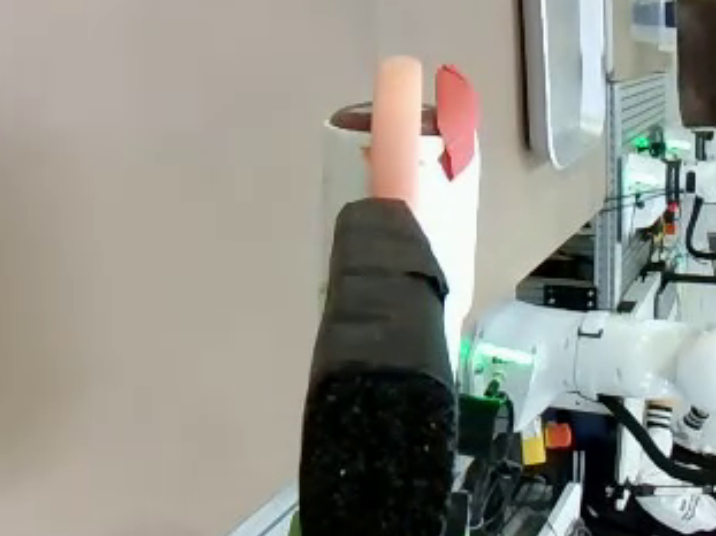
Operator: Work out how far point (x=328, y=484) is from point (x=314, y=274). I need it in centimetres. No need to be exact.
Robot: About 40 centimetres.
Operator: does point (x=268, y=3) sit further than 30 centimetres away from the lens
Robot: Yes.
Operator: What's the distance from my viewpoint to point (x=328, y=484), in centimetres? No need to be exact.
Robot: About 10 centimetres.
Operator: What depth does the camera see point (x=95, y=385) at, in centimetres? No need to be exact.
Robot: About 34 centimetres.
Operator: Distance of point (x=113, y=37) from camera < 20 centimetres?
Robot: No.
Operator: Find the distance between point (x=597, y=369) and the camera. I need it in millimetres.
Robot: About 1085 millimetres.
